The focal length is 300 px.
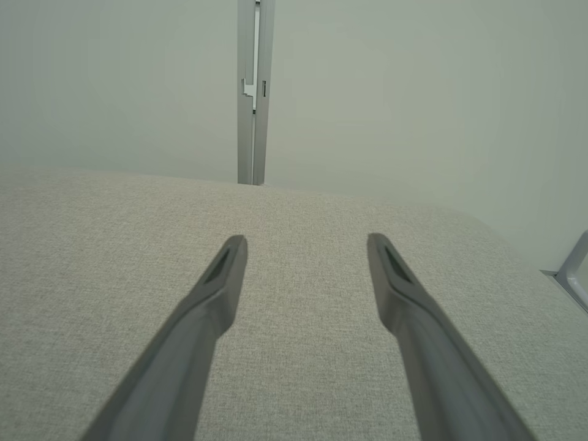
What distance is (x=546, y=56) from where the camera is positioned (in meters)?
0.58

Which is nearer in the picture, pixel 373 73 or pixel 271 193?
pixel 271 193

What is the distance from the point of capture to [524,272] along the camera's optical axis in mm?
362

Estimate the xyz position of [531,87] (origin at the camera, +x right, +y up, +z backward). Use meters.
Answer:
(0.497, 0.278, -0.611)

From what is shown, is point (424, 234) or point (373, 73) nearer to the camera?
point (424, 234)

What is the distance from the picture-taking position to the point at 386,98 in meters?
0.63

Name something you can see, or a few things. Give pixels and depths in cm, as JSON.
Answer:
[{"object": "slanted grey bracket", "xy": [577, 252], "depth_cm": 83.9}]

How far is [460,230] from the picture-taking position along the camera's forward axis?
0.43 metres

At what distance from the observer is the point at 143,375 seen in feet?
0.20

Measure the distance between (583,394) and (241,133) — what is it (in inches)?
25.65

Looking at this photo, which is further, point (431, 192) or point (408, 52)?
point (431, 192)

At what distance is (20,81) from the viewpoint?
60.5 cm

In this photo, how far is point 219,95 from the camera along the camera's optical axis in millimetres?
629

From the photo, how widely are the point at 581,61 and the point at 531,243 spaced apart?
1.542 feet

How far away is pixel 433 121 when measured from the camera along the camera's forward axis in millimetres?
649

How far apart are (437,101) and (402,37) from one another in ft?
0.49

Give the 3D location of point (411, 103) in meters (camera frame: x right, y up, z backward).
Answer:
(0.247, 0.248, -0.630)

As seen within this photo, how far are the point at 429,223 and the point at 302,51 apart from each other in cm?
41.1
